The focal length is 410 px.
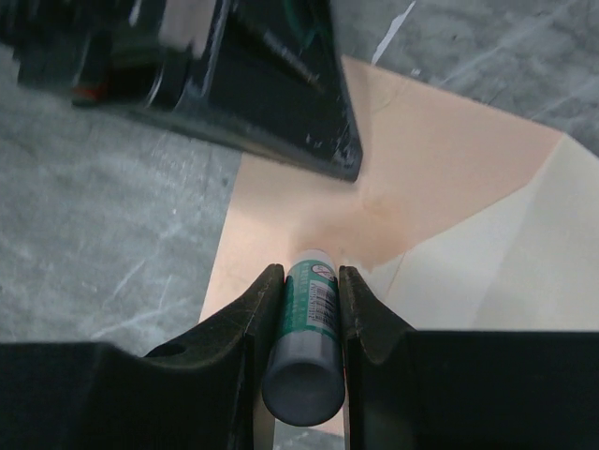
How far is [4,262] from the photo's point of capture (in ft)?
0.595

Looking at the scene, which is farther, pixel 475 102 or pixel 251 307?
pixel 475 102

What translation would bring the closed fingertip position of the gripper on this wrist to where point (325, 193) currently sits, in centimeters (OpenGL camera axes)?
(0.4, 3.0, -0.8)

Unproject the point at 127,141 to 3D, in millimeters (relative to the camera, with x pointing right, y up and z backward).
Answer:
(-65, 32, -160)

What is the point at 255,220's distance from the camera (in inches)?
6.45

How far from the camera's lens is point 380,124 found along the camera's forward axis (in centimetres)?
14.7

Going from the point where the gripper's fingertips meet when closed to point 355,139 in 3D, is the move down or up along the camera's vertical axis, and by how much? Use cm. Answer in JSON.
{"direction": "up", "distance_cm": 4.8}

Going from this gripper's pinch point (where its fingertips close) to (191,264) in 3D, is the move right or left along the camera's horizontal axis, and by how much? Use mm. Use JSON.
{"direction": "left", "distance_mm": 51}

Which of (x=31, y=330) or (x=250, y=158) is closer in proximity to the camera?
(x=250, y=158)

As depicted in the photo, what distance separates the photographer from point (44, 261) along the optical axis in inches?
7.07

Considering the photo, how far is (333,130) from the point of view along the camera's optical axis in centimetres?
13.0

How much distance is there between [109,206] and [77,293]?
4.5 centimetres

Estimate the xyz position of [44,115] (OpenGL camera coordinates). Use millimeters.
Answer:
(-96, 41, -160)

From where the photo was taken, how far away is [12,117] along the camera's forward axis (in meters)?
0.161

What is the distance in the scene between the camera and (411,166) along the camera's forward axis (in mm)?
151

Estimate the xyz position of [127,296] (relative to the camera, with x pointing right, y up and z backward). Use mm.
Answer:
(-74, -31, -181)

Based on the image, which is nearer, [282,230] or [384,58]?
[384,58]

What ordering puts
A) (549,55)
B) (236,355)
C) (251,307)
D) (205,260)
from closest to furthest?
1. (236,355)
2. (251,307)
3. (549,55)
4. (205,260)

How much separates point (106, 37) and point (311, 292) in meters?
0.084

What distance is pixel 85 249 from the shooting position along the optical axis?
0.176 m

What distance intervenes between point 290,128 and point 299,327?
5.4 cm

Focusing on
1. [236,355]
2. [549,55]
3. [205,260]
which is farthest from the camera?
[205,260]

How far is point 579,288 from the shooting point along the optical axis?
0.523 ft

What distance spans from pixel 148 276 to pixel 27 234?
0.170 feet

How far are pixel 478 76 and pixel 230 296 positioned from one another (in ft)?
0.426

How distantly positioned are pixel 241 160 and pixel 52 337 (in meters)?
0.121

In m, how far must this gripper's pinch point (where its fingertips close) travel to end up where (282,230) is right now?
0.025
